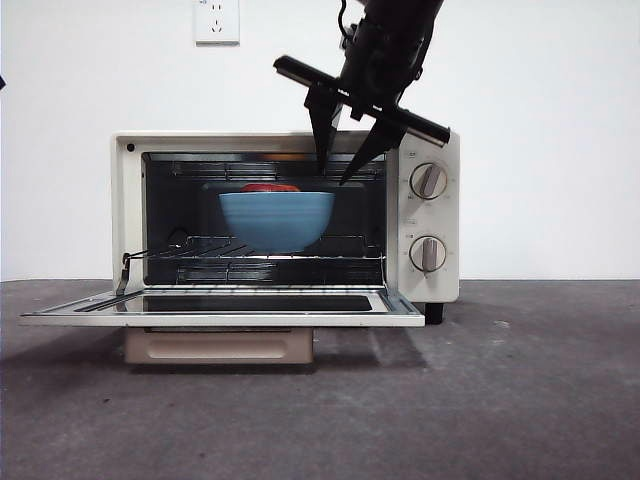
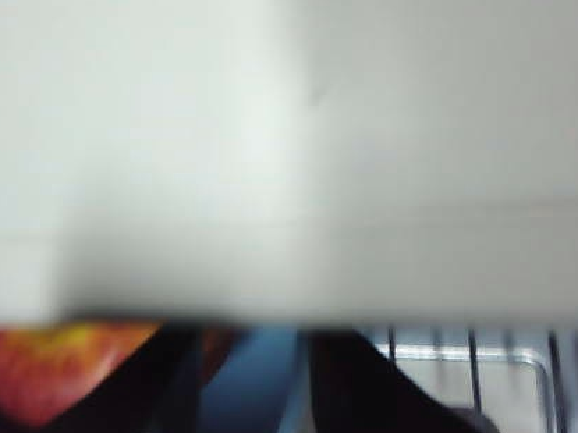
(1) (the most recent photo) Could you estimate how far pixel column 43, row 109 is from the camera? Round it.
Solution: About 4 in.
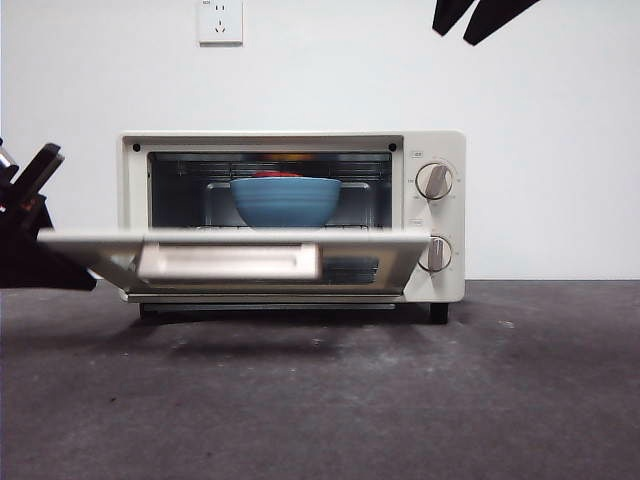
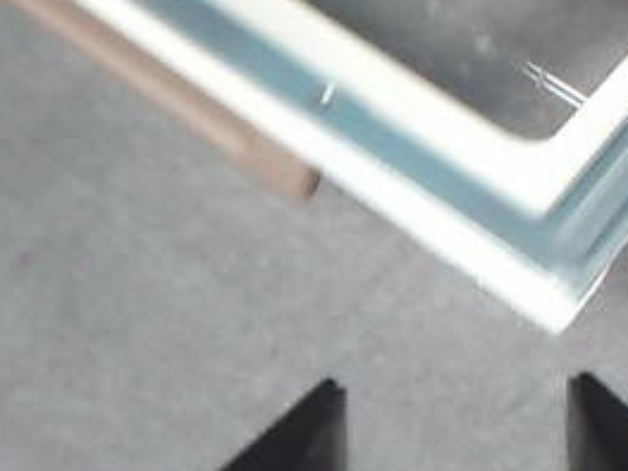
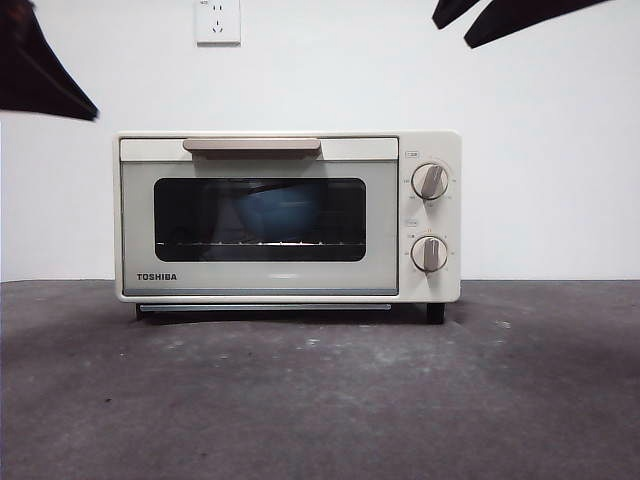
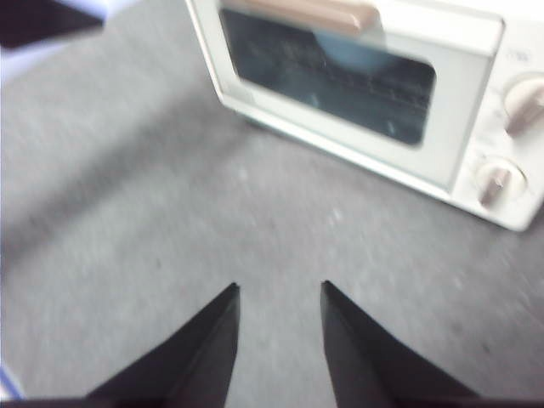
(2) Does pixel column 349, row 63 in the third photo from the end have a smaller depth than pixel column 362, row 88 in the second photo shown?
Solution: No.
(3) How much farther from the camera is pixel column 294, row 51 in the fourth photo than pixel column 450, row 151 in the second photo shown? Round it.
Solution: 6 in.
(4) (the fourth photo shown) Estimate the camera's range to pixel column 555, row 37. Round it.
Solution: About 15 in.
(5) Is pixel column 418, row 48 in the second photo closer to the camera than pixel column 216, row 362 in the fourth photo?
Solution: Yes.
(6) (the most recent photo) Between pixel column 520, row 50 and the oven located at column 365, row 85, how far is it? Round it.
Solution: About 5 in.
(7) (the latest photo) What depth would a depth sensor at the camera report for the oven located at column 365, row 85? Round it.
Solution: About 13 in.
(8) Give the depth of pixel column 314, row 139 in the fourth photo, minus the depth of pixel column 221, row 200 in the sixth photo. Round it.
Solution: -7 in.
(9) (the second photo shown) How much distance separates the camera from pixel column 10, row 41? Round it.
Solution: About 4 in.
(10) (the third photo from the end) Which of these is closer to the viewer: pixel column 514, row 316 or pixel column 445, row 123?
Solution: Pixel column 445, row 123.
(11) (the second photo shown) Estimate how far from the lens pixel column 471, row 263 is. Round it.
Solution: About 4 in.
